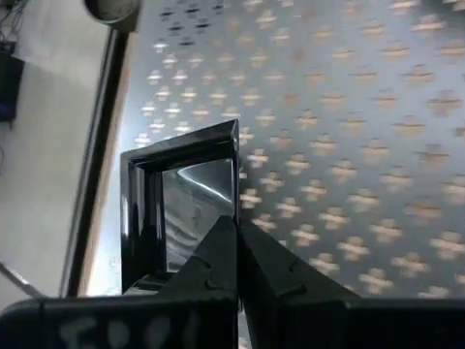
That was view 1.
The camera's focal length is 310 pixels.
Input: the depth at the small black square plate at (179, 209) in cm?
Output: 14
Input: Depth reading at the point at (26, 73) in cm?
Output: 208
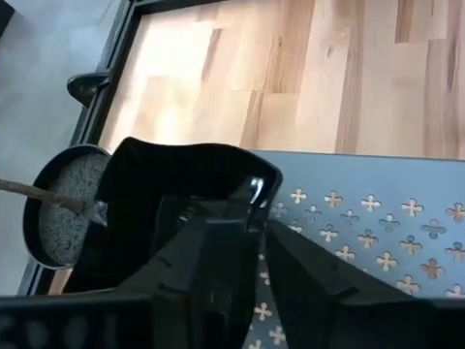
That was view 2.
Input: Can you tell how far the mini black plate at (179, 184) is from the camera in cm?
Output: 15
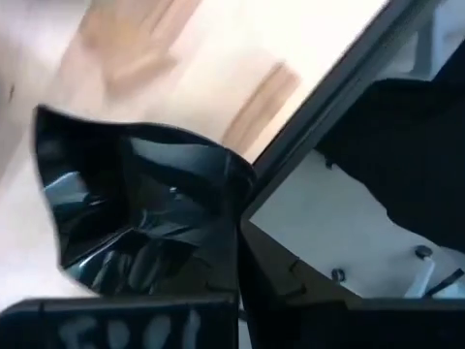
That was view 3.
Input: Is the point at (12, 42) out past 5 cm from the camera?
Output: yes
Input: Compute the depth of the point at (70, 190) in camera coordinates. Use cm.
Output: 14
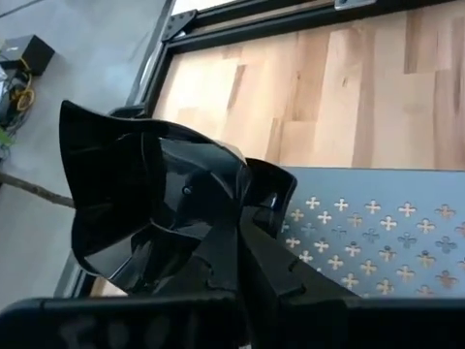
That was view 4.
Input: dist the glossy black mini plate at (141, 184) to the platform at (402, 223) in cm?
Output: 13
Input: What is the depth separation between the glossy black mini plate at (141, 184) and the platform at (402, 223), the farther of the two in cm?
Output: 3
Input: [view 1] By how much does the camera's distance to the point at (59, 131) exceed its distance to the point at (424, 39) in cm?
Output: 172
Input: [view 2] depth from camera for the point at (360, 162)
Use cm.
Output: 15
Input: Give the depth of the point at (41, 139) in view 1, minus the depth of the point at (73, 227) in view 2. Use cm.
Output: 163
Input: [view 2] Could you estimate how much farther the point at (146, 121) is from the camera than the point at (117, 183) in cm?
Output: 27
